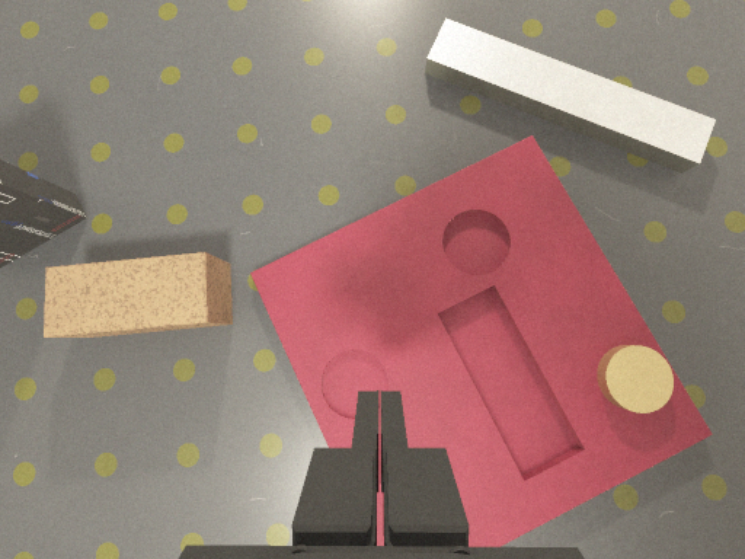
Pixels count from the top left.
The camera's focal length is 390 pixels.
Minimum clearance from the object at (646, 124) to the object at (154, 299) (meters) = 0.198 m
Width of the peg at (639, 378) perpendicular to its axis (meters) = 0.040 m
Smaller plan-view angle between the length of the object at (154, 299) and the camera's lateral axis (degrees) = 5 degrees
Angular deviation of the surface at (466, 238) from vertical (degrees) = 90 degrees
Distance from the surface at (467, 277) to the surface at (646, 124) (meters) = 0.158 m
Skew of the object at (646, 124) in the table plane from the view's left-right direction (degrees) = 25 degrees
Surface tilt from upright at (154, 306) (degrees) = 90 degrees
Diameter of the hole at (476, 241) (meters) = 0.045 m
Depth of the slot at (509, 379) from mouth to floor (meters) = 0.008 m
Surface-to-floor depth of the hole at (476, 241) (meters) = 0.006 m
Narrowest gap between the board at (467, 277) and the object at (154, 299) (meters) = 0.016 m
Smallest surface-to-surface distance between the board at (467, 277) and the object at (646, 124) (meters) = 0.020 m
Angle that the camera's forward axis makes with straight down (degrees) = 8 degrees
